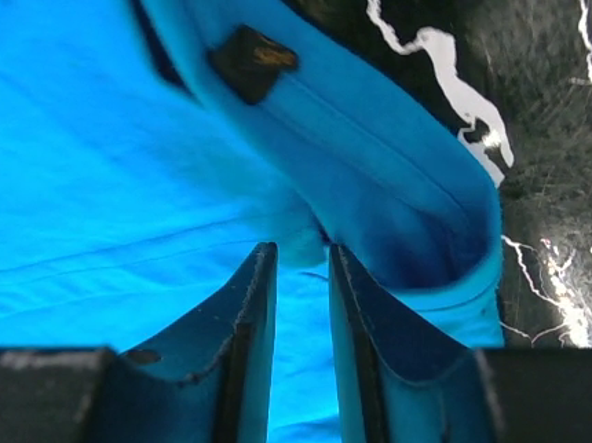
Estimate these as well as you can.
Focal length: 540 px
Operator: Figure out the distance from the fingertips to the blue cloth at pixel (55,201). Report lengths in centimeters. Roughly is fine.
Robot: 8
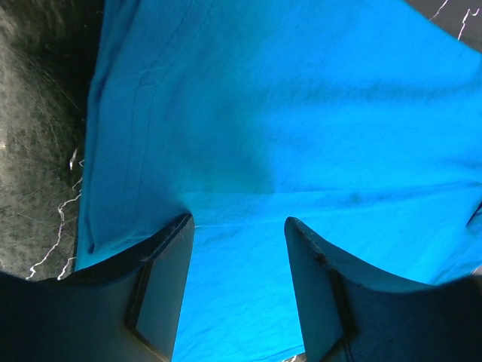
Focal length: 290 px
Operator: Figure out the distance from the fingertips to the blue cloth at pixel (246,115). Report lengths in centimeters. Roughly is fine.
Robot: 5
